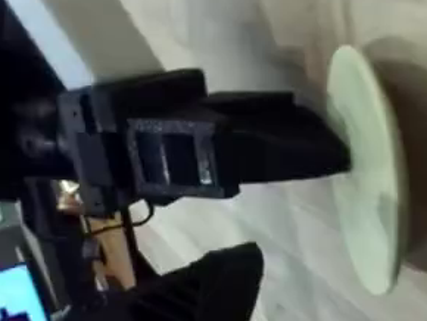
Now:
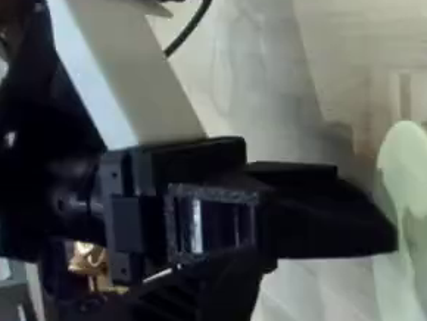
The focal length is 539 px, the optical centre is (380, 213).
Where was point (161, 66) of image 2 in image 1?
[110, 3]
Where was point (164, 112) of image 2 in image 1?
[118, 49]
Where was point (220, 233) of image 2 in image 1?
[183, 164]
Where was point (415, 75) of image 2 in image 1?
out of view
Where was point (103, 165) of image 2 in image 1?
[63, 105]
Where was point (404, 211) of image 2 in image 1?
[353, 132]
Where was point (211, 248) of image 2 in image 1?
[177, 178]
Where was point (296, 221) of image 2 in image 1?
[251, 147]
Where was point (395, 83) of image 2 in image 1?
[338, 5]
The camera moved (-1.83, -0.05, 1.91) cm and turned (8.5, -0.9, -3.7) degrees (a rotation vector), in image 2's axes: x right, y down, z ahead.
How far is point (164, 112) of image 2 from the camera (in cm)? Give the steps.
In image 1: (118, 49)
Lens distortion: small
Without the rotation = (118, 49) rotated by (-8.5, 0.9, 3.7) degrees = (145, 119)
Parallax in x = 145 - 164 = -19 px
Pixels from centre = 145 - 380 = -235 px
Depth = (focal length · move right - pixels from centre · move ahead) / parallax = (539 · (-1.83) - (-235) · 1.91) / (-19) = (-986.37 - (-448.85)) / (-19) = -537.52 / (-19) = 28.3 cm
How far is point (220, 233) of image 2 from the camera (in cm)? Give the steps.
In image 1: (183, 164)
Lens distortion: small
Without the rotation = (183, 164) rotated by (-8.5, 0.9, 3.7) degrees = (194, 232)
Parallax in x = 194 - 220 = -26 px
Pixels from centre = 194 - 380 = -186 px
Depth = (focal length · move right - pixels from centre · move ahead) / parallax = (539 · (-1.83) - (-186) · 1.91) / (-26) = (-986.37 - (-355.26)) / (-26) = -631.11 / (-26) = 24.3 cm
